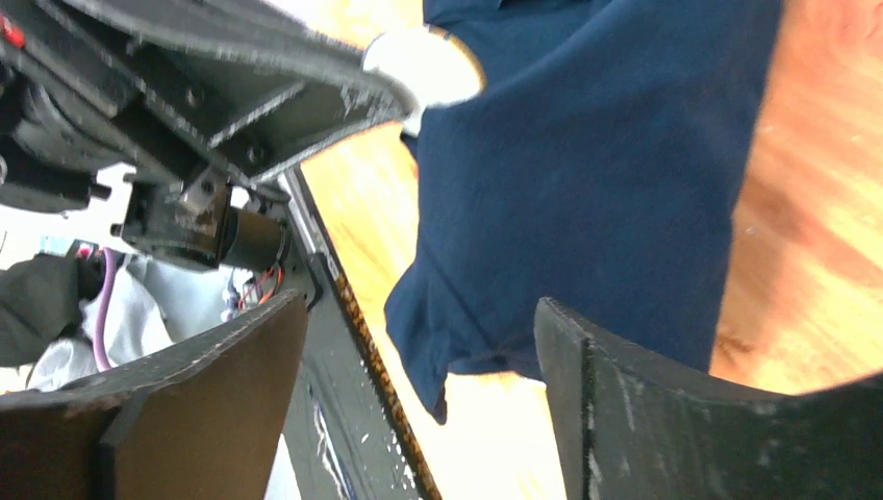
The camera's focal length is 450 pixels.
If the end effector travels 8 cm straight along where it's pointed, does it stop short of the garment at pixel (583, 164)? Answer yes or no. No.
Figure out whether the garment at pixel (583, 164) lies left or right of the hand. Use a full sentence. In the photo, the garment at pixel (583, 164) is found to the right of the gripper.
